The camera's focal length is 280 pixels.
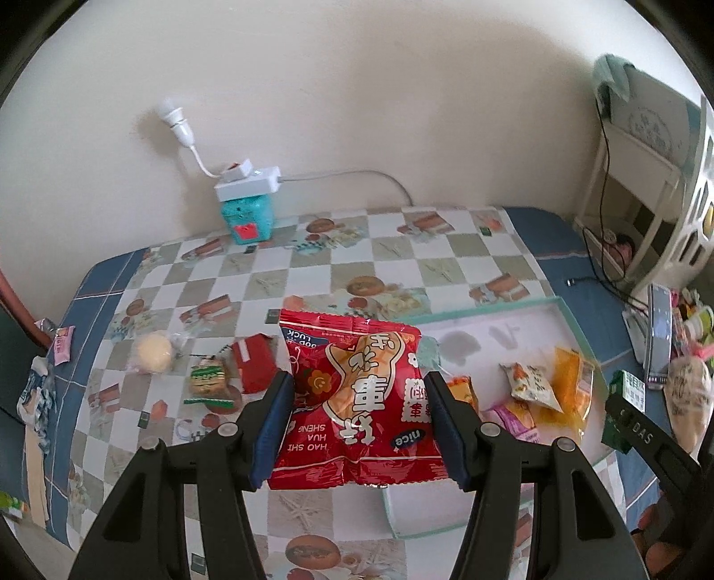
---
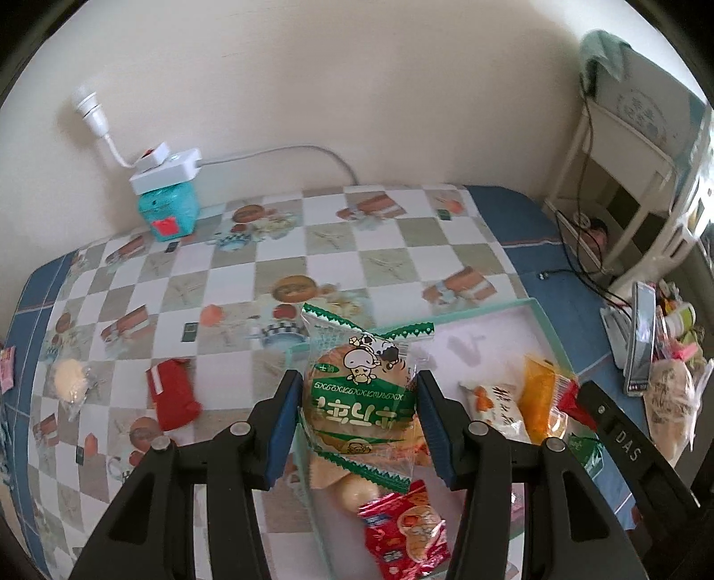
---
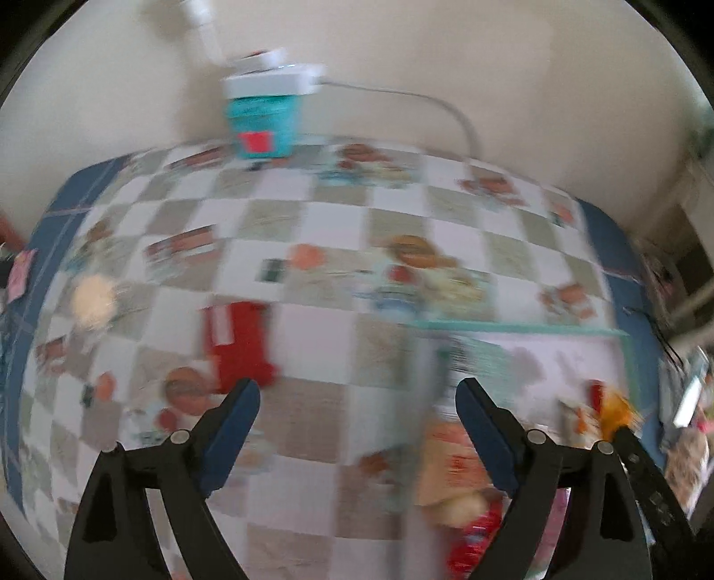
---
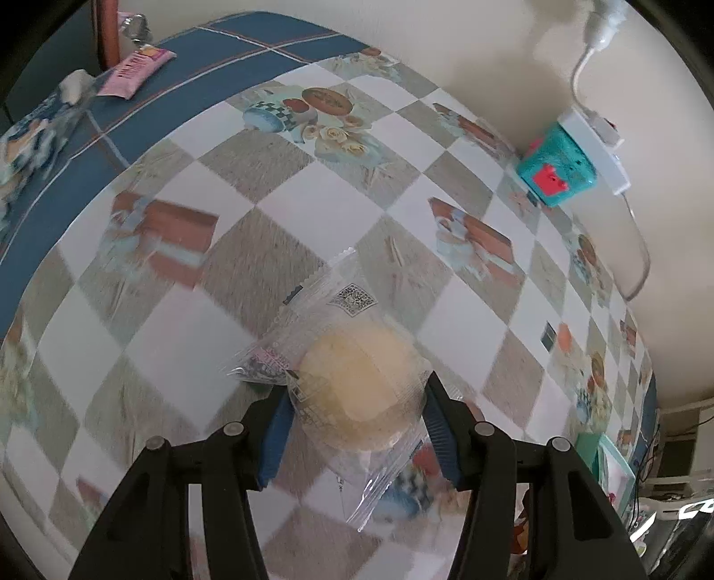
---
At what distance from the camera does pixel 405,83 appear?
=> It's 10.0 inches away.
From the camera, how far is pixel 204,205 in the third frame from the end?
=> Its depth is about 15.8 inches.
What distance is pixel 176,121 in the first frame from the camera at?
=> Approximately 11.7 inches.
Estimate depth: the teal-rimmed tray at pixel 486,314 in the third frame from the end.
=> 11.3 inches or so.
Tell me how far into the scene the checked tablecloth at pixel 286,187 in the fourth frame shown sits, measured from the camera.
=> About 6.7 inches from the camera.
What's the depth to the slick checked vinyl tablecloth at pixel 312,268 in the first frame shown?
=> Estimated at 16.6 inches.
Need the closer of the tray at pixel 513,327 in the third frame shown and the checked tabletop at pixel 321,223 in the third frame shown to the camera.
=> Going with the tray.
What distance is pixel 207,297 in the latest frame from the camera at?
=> About 5.5 inches from the camera.
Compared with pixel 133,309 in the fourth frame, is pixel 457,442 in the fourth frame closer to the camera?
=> yes
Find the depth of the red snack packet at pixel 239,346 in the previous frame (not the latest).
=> Looks like 7.2 inches.
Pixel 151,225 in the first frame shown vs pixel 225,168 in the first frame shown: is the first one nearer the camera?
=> no
